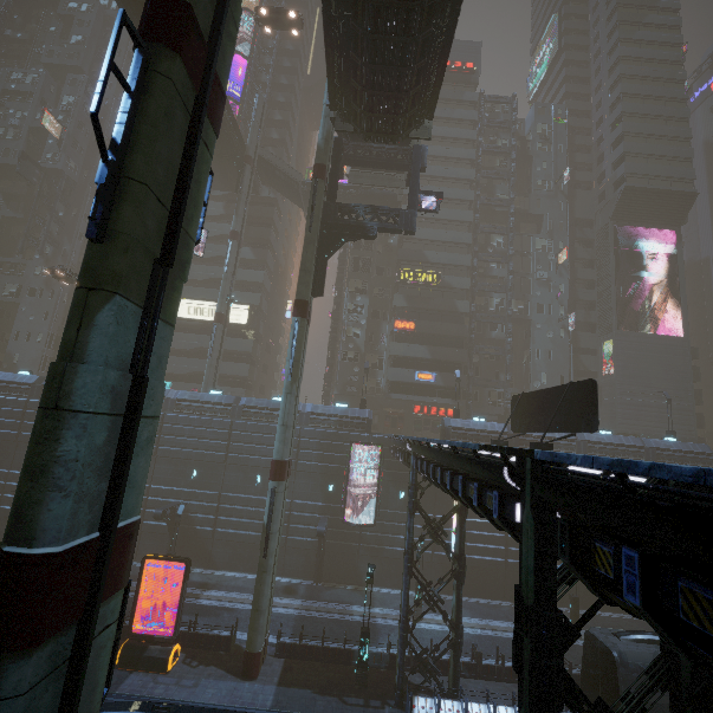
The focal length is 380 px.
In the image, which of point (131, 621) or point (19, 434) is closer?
point (131, 621)

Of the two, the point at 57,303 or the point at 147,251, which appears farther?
the point at 57,303

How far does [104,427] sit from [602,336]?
55639mm

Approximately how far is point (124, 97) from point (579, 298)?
55.6 meters

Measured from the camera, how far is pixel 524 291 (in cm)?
4892

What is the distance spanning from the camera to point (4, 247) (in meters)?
52.8

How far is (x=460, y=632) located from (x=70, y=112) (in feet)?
238

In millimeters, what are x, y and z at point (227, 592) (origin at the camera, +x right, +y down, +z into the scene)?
(-9133, 16767, 27105)

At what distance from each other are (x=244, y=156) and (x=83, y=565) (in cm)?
4430

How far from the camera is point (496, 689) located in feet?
63.7

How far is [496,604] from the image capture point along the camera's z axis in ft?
97.4

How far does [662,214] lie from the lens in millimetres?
48271

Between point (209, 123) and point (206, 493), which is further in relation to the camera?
point (206, 493)

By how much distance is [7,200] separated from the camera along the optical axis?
172 ft

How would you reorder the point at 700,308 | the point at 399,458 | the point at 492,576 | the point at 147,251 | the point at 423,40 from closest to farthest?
1. the point at 147,251
2. the point at 423,40
3. the point at 399,458
4. the point at 492,576
5. the point at 700,308

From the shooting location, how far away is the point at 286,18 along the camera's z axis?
34394 mm

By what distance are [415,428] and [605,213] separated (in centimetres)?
3837

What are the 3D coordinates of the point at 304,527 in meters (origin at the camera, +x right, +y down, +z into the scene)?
(-4.27, 14.11, 31.38)

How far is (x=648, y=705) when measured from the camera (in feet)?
53.2

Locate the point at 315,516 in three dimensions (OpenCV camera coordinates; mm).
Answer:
(-3414, 13220, 31565)

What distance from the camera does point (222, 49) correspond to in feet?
26.8

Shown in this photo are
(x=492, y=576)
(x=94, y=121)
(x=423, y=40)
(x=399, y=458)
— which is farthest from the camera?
(x=492, y=576)

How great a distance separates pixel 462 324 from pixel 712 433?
170 ft
